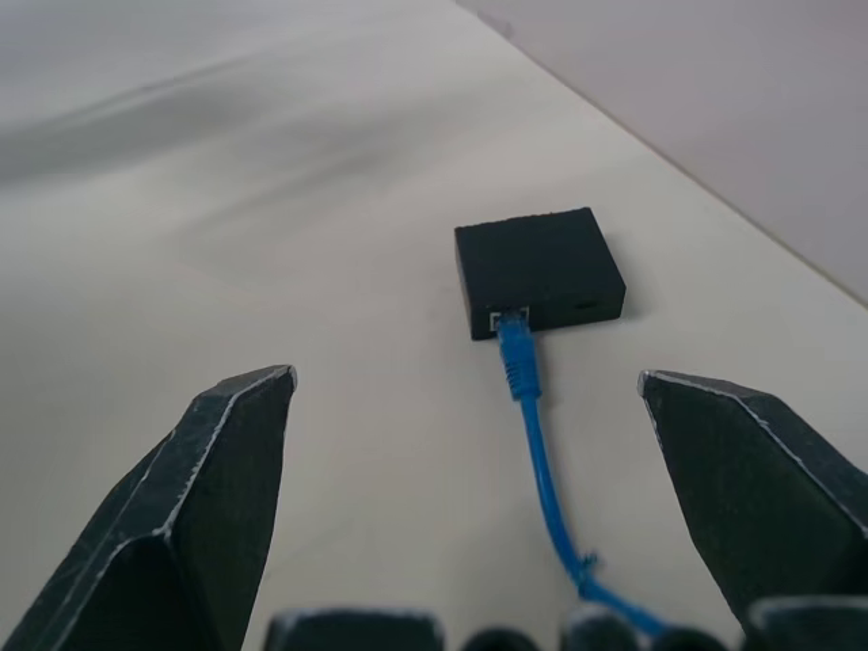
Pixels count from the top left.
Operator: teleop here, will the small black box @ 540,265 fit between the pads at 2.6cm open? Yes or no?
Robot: no
